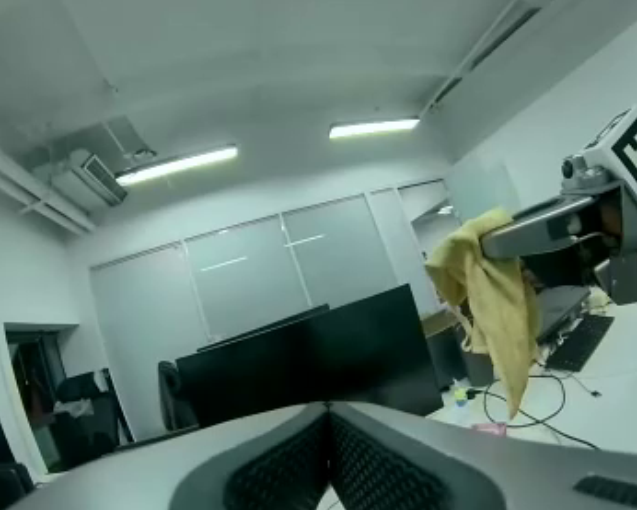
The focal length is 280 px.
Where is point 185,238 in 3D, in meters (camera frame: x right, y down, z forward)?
(-1.549, -0.203, 3.040)

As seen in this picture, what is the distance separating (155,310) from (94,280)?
83.6 centimetres

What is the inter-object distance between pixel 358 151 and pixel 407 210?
110.0 cm

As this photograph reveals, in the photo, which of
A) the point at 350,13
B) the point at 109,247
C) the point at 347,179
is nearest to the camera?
the point at 350,13

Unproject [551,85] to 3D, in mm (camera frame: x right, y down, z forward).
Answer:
(2674, -1991, 2369)

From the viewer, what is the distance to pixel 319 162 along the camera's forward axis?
11.976ft

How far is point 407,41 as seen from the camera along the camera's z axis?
8.949 ft

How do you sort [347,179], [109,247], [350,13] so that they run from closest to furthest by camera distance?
[350,13] → [109,247] → [347,179]

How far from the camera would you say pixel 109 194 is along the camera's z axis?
8.793 feet

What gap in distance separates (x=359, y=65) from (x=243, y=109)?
146.7 cm

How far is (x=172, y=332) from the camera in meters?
2.792

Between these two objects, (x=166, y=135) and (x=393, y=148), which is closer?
(x=166, y=135)

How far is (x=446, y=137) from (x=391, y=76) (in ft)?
4.783

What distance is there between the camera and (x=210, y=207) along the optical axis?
3.191 m

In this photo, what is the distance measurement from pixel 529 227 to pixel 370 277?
3.322m

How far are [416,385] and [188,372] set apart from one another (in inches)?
23.06

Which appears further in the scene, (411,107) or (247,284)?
(411,107)

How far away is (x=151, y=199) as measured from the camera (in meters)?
3.040

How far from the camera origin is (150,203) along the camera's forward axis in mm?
3027

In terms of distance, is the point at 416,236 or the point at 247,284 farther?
the point at 416,236

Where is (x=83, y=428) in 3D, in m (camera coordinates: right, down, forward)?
(-1.595, 1.156, 1.337)

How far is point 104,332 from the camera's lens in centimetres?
259.3

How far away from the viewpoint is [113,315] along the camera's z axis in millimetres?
2662
